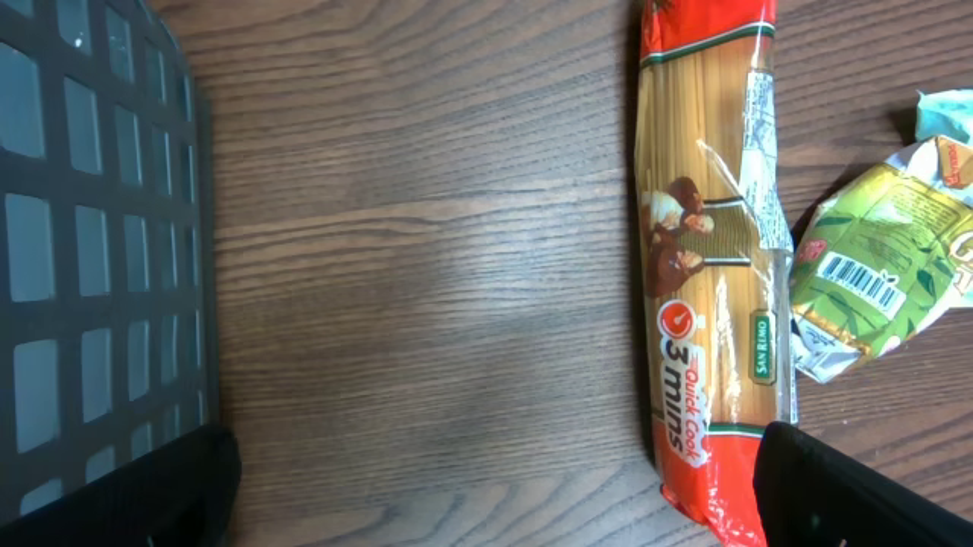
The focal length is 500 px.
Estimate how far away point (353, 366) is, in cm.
26.5
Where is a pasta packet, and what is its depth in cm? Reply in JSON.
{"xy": [718, 248], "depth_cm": 22.2}
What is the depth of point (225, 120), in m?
0.259
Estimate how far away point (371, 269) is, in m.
0.264
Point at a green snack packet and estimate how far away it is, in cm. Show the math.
Location: (884, 265)
Edges: (840, 191), (928, 324)
Apparent size = sqrt((928 - 840)**2 + (324 - 191)**2) = 159 px
Actual size ~ 7.8 cm
Distance = focal length * actual size / apparent size = 500 * 7.8 / 159 = 24.5 cm
